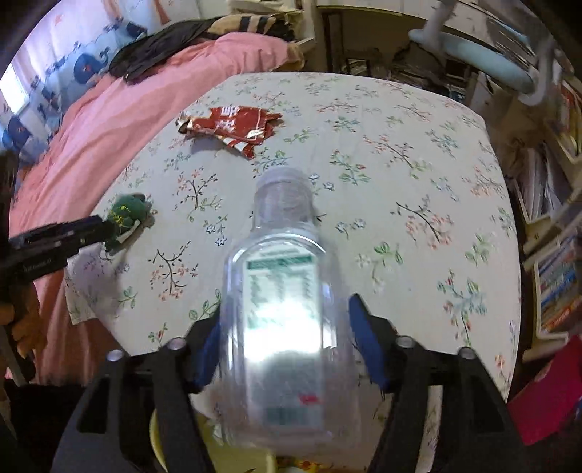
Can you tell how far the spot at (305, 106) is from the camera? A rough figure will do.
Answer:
0.27 meters
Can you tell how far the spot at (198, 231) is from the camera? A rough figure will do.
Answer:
0.18 meters
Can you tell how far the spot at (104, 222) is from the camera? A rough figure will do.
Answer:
0.15 meters
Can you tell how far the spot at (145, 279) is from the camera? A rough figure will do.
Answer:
0.16 meters
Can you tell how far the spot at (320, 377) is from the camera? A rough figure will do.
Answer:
0.07 meters
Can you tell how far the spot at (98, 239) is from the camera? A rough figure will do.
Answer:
0.15 meters
